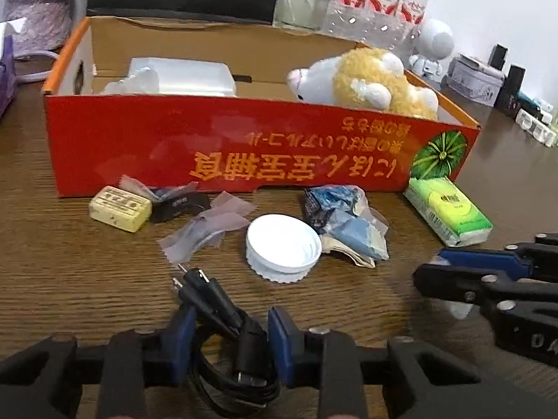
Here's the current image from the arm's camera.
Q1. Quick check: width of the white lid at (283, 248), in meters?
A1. I'd estimate 0.043 m.

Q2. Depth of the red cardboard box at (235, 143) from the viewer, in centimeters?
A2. The depth is 22.9 cm.

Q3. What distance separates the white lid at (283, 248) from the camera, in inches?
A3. Around 8.0 in.

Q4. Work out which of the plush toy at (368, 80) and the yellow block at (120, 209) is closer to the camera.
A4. The closer one is the yellow block.

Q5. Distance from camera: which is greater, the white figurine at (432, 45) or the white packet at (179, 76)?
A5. The white figurine.

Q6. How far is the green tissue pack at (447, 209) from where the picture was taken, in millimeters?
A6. 255 mm from the camera.

